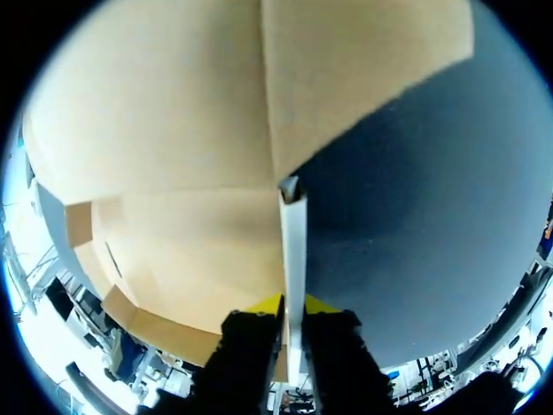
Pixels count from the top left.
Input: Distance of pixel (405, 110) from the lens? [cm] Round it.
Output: 6 centimetres
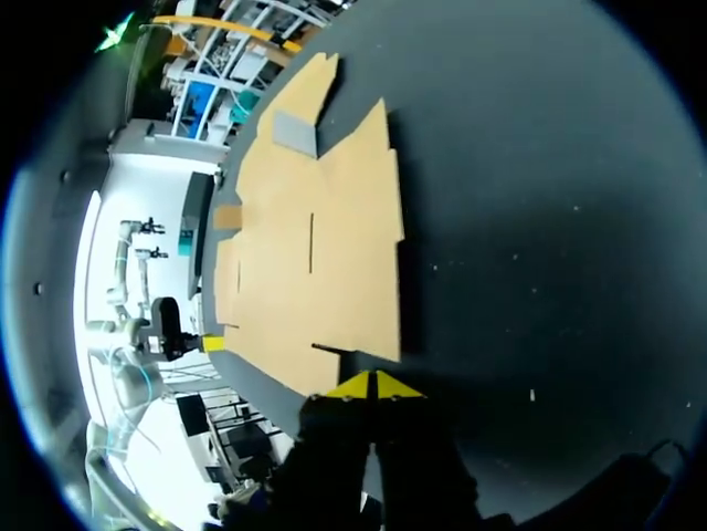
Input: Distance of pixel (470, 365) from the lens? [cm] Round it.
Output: 8 centimetres
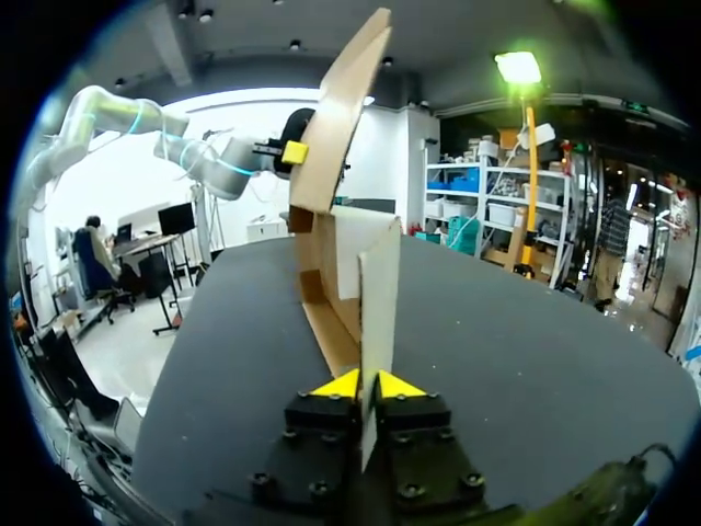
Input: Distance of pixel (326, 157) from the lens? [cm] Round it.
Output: 13 centimetres
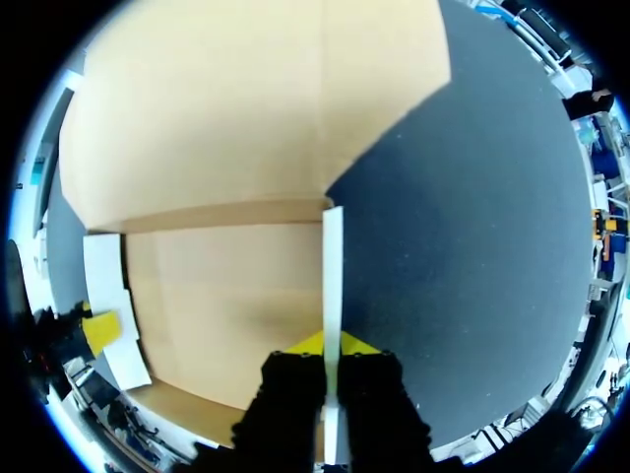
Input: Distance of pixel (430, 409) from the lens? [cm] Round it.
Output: 12 centimetres
